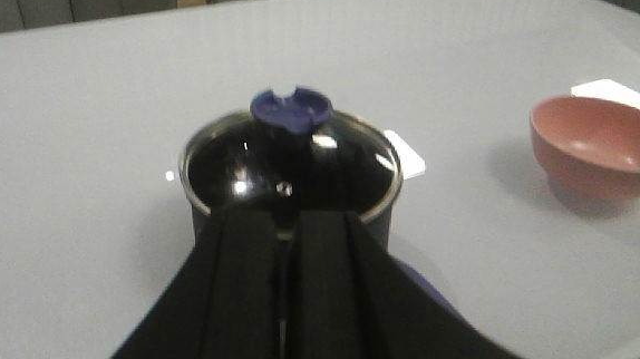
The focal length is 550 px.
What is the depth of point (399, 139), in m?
0.609
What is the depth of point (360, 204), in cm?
38.0
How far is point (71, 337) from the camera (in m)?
0.395
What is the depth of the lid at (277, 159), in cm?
42.5
